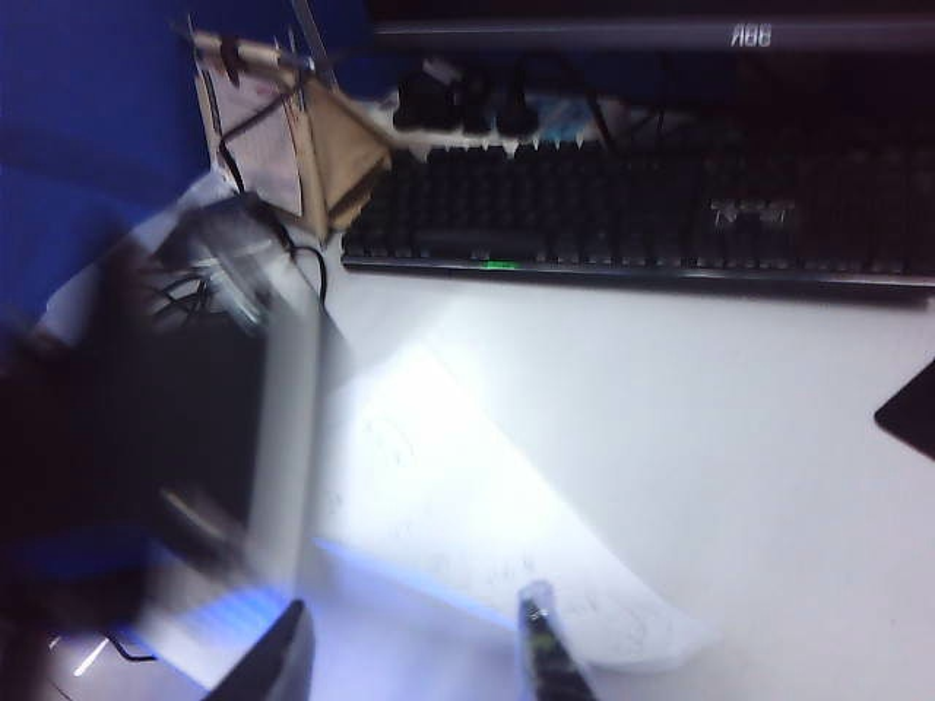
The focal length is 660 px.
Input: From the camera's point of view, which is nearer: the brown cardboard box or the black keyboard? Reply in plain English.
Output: the black keyboard
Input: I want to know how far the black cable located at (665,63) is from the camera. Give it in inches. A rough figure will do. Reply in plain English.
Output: 23 in from the camera.
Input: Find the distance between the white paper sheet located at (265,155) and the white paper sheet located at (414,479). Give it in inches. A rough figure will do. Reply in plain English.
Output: I'd say 14 in.
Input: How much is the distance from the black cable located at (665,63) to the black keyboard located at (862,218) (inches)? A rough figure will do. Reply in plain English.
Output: Close to 10 in.
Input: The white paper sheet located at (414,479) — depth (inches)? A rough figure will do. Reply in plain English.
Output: It's about 16 in away.
